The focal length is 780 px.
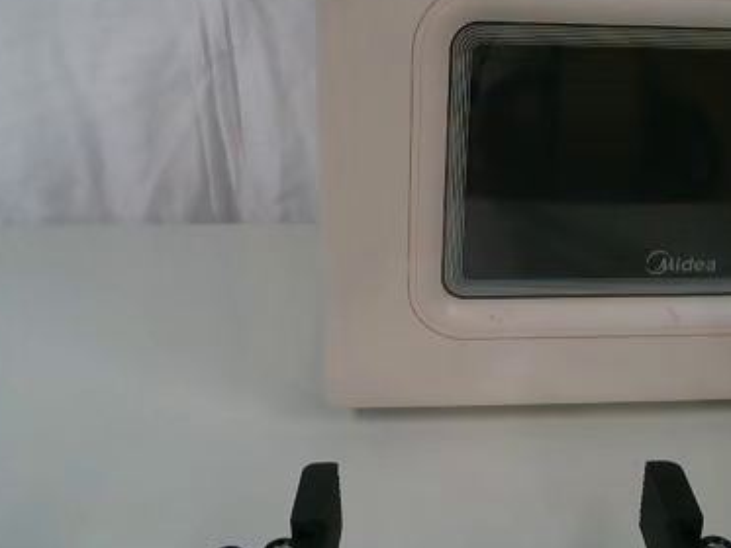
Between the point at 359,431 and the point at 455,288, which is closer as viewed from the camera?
the point at 455,288

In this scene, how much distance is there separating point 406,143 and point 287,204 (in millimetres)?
404

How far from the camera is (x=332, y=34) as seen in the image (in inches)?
11.88

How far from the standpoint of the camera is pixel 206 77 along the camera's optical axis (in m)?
0.670

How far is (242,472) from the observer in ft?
1.232

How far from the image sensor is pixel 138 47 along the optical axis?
66.1 centimetres

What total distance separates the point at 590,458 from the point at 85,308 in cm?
33.6

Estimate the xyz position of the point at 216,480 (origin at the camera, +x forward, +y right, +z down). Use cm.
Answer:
(37.2, -6.8, 9.5)

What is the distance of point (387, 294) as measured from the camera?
0.355m

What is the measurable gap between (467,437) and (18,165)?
1.662 feet

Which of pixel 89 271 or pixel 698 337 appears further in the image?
pixel 89 271

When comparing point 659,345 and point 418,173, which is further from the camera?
point 659,345

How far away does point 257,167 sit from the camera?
27.69 inches

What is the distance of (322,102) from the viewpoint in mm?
315

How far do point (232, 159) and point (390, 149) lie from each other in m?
0.402

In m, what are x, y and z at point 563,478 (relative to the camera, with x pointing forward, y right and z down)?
(0.356, 0.091, 0.094)

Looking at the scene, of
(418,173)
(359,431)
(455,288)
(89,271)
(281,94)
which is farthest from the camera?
(281,94)

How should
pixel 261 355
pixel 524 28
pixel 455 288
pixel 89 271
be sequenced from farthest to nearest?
pixel 89 271
pixel 261 355
pixel 455 288
pixel 524 28

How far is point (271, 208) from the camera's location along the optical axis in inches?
28.28

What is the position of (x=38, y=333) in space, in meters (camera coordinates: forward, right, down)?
(0.496, -0.197, 0.036)

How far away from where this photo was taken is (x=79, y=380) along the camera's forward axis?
0.451 meters

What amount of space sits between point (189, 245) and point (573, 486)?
36.7 centimetres

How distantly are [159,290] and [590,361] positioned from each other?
30.6 centimetres
